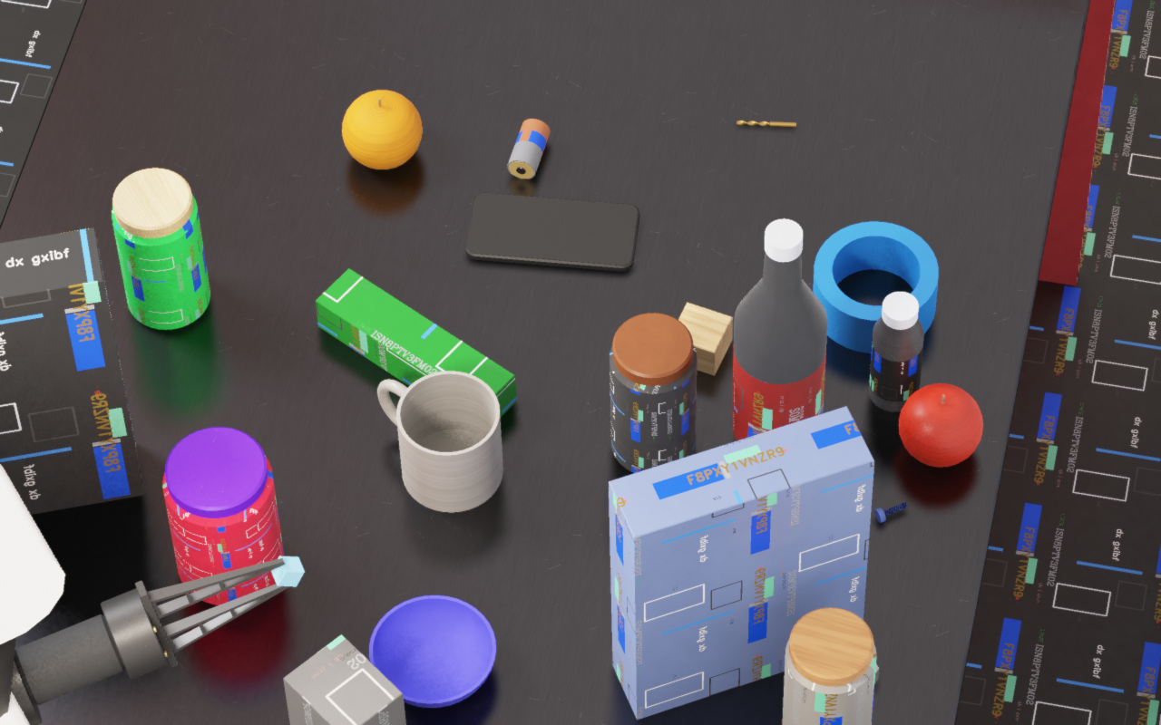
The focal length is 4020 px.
the jar at pixel x=160, y=248 camera range	340 centimetres
the spot at pixel x=660, y=708 camera depth	326 centimetres
distance from camera to the bolt at pixel x=883, y=514	336 centimetres
the spot at pixel x=1141, y=294 depth (from camera)	464 centimetres
viewer distance to the block at pixel x=707, y=335	344 centimetres
depth of the spot at pixel x=999, y=453	341 centimetres
